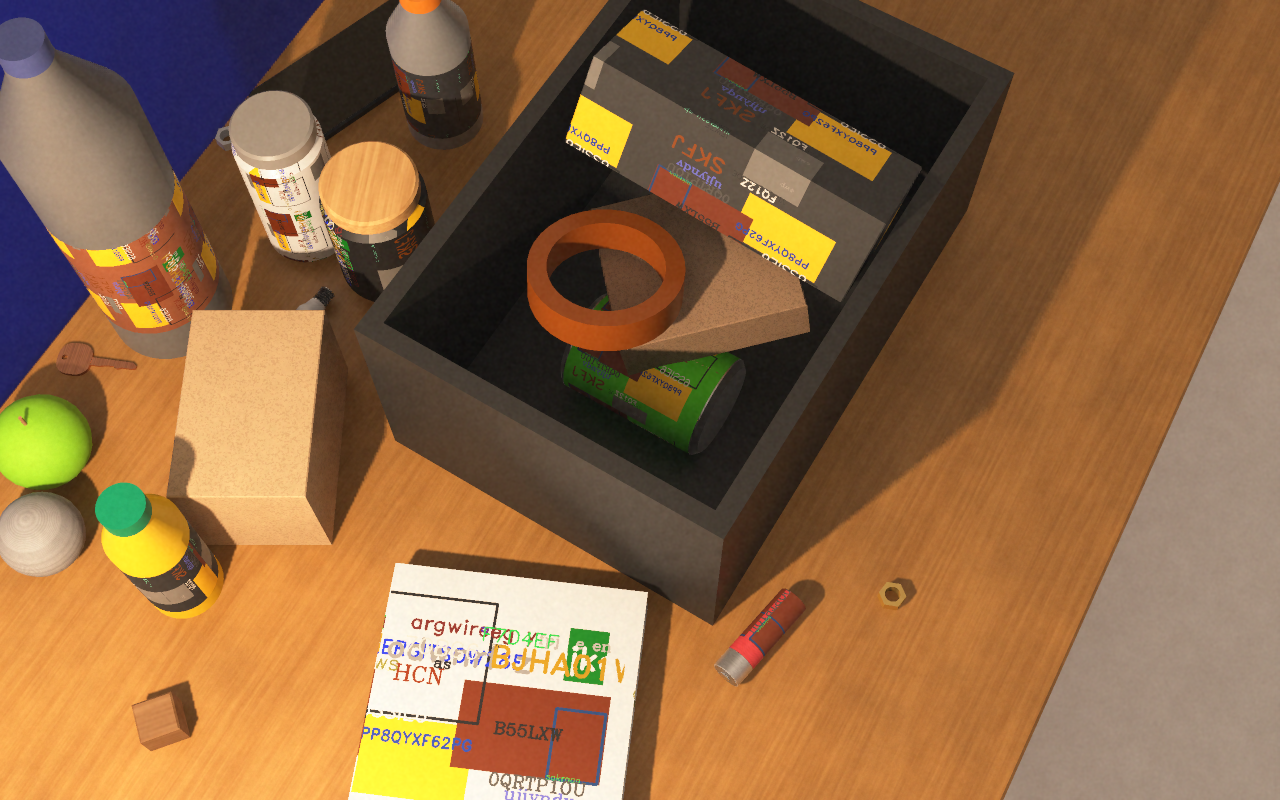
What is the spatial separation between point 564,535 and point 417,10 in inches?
14.80

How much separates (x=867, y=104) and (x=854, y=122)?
28 mm

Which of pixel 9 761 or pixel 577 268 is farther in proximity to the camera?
pixel 577 268

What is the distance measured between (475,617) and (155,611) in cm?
22.1

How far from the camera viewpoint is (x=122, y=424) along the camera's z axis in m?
1.109

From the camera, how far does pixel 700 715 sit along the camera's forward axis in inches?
40.11

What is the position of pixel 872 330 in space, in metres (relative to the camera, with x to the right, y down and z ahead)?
(0.153, -0.046, 1.027)

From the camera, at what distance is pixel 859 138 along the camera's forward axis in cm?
99.4

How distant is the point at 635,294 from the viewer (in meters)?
1.023

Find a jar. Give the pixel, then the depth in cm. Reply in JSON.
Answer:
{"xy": [283, 171], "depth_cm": 105.4}

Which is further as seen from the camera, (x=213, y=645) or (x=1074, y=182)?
(x=1074, y=182)

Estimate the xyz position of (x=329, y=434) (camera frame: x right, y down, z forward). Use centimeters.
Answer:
(-21.1, 2.3, 106.1)

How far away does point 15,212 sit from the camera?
1.376 m

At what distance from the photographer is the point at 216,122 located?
1606 mm

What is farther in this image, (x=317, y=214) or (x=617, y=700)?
(x=317, y=214)

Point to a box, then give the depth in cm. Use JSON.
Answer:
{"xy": [740, 153], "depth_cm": 96.2}

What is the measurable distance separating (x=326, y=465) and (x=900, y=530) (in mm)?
393

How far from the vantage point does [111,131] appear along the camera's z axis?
921 millimetres

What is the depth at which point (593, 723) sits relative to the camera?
99.1cm
